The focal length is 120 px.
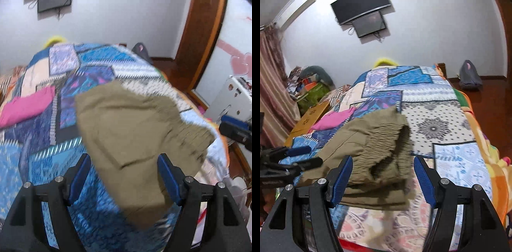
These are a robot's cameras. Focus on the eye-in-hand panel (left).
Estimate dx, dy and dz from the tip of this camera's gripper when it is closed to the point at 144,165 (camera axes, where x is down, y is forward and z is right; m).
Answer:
(0.012, 0.001, 0.023)

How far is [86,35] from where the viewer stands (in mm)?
1141

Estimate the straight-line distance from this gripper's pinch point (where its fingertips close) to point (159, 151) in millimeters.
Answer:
47

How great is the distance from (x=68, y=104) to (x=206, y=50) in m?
1.40

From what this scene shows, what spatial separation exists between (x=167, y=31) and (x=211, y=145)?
218.8cm

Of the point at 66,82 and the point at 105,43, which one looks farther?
the point at 105,43

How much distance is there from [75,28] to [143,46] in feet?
3.33

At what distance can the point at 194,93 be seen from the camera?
50.72 inches

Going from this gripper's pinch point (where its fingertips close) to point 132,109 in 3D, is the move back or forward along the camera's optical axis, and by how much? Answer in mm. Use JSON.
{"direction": "forward", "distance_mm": 76}

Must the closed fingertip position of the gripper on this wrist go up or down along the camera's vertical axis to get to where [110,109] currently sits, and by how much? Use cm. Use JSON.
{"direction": "up", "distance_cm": 6.3}

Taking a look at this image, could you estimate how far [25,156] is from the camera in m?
0.19

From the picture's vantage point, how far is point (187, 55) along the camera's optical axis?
1.71 metres

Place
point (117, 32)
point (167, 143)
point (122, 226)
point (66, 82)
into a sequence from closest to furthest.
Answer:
point (122, 226) < point (167, 143) < point (66, 82) < point (117, 32)

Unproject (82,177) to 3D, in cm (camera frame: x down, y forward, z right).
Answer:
(4.1, 8.4, -3.5)

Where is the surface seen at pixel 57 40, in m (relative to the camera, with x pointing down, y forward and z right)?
(-1.053, 0.991, -0.839)

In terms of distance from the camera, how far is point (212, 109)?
848 mm

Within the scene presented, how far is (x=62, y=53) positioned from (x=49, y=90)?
1.150 ft

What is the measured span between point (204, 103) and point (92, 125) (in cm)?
145.0

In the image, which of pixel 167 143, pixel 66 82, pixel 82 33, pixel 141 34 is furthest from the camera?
pixel 141 34

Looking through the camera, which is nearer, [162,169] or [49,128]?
[162,169]

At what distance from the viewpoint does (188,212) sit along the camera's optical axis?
0.04 meters

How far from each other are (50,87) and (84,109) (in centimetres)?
30.4

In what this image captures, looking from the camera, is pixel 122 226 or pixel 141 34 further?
pixel 141 34

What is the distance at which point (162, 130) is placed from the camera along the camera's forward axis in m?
0.17

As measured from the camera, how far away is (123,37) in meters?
1.39

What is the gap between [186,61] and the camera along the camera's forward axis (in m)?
1.78

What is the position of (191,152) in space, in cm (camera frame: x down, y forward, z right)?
(3.6, 14.2, 8.9)
